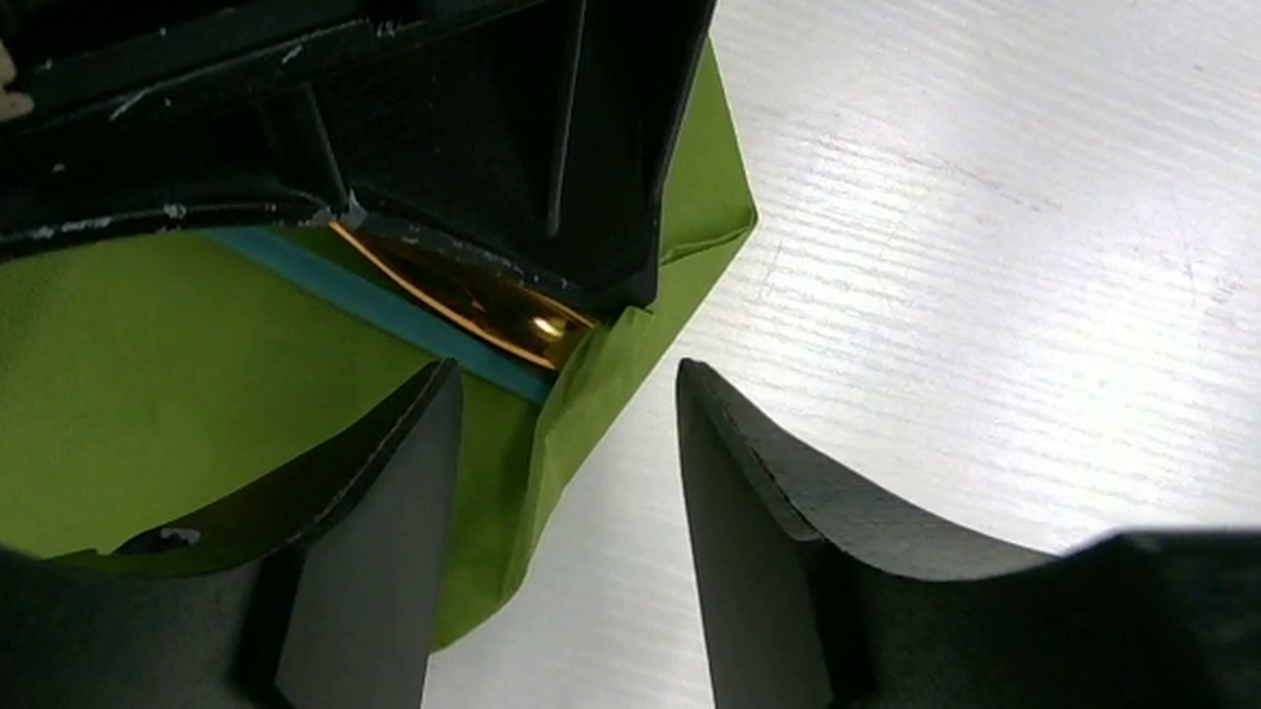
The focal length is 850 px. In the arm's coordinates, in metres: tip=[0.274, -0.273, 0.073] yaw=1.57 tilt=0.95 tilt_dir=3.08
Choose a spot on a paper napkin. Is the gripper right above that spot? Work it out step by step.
Paper napkin: pixel (98, 380)
Where the gripper would land: (553, 371)
Error right in the picture ~ -0.108 m
Error up in the picture ~ -0.002 m
Picture right, in the arm's axes = (cos(yaw), sin(yaw)) = (cos(1.57), sin(1.57)) = (0.001, 1.000)
Picture up, in the arm's axes = (-sin(yaw), cos(yaw)) = (-1.000, 0.001)
Move = error right * picture right + error up * picture up = -0.108 * (0.001, 1.000) + (-0.002) * (-1.000, 0.001) = (0.002, -0.108) m
Target = tip + move = (0.274, -0.273) + (0.002, -0.108) = (0.276, -0.381) m
Distance to move = sqrt(0.002**2 + (-0.108)**2) = 0.108 m
Lined up (within 0.02 m)? 0.108 >= 0.02, so no
